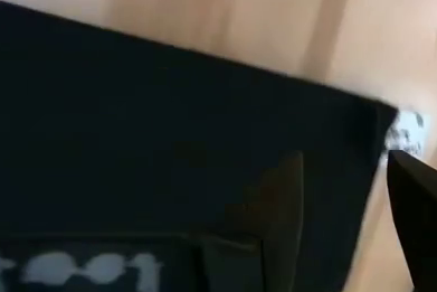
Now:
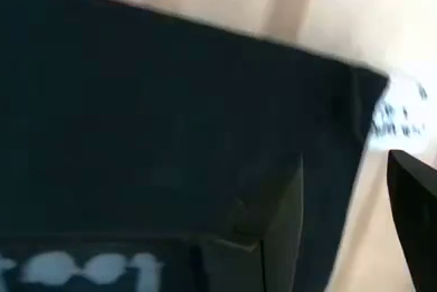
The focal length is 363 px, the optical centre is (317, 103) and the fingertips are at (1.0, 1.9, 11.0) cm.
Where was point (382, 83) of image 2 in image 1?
[393, 113]
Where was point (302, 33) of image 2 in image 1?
[328, 74]
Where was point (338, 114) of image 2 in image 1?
[356, 139]
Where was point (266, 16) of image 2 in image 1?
[301, 62]
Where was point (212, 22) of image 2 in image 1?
[258, 65]
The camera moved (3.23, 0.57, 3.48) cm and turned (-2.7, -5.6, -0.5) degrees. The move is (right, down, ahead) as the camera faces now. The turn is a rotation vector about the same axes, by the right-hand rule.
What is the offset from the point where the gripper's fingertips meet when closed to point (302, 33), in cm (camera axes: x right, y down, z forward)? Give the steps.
Match in image 1: (328, 74)
Lens distortion: small
With the camera's turn undone = (328, 74) rotated by (2.7, 5.6, 0.5) degrees = (364, 57)
Disparity in x = 364 - 302 = 62 px
Pixels from centre = 364 - 317 = 47 px
Depth = (focal length × move right - pixels from centre × move ahead) / disparity = (363 × 3.23 - 47 × 3.48) / 62 = (1172.49 - 163.56) / 62 = 1008.93 / 62 = 16.3 cm
Right of the camera = (x - centre x) × depth / focal length = (302 - 317) × 16.3 / 363 = -0.7 cm
Down from the camera = (y - centre y) × depth / focal length = (33 - 103) × 16.3 / 363 = -3.1 cm
Offset = (right, down, depth) - fingertips = (-0.7, -3.1, 16.3) - (1.0, 1.9, 11.0) = (-1.7, -5.0, 5.3) cm
Between the fingers? no
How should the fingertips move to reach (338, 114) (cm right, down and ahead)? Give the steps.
Match in image 1: (356, 139)
Lens distortion: small
With the camera's turn undone = (356, 139) rotated by (2.7, 5.6, 0.5) degrees = (392, 123)
Disparity in x = 392 - 338 = 54 px
Pixels from centre = 392 - 317 = 75 px
Depth = (focal length × move right - pixels from centre × move ahead) / disparity = (363 × 3.23 - 75 × 3.48) / 54 = (1172.49 - 261) / 54 = 911.49 / 54 = 16.9 cm
Right of the camera = (x - centre x) × depth / focal length = (338 - 317) × 16.9 / 363 = 1.0 cm
Down from the camera = (y - centre y) × depth / focal length = (114 - 103) × 16.9 / 363 = 0.5 cm
Offset = (right, down, depth) - fingertips = (1.0, 0.5, 16.9) - (1.0, 1.9, 11.0) = (0.0, -1.4, 5.9) cm
Between the fingers? no
